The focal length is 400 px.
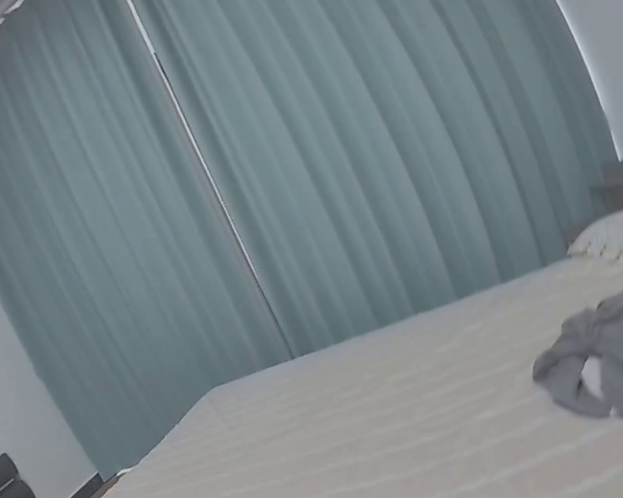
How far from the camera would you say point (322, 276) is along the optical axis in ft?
5.871

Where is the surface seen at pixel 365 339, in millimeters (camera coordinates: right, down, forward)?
(189, 306, 1365)

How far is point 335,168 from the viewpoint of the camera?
174.3 centimetres

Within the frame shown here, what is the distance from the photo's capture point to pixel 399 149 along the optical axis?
169.3cm

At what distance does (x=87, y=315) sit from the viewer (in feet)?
6.676

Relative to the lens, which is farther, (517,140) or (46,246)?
(46,246)

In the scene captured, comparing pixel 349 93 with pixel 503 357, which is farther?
pixel 349 93

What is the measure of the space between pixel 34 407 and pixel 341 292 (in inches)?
78.53

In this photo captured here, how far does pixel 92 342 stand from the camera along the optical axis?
204.7 cm

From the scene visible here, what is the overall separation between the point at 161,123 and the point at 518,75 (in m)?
1.560

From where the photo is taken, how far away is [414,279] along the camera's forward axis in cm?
171.9

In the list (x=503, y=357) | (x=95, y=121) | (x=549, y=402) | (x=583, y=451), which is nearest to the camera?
(x=583, y=451)

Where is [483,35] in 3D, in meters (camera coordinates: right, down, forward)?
(0.700, -0.925, 1.601)

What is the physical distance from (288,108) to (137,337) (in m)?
1.355

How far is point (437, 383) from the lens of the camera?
77.5 centimetres

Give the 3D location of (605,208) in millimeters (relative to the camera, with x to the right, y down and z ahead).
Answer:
(1273, -252, 1575)

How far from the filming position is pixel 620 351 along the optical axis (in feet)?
1.525

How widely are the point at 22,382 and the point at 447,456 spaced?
2.534m

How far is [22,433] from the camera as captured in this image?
1.849 metres

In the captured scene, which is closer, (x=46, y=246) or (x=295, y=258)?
(x=295, y=258)

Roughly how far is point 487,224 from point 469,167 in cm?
24.6

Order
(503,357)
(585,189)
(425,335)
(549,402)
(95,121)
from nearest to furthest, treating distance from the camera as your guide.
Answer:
(549,402)
(503,357)
(425,335)
(585,189)
(95,121)

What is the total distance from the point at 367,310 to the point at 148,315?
43.72 inches
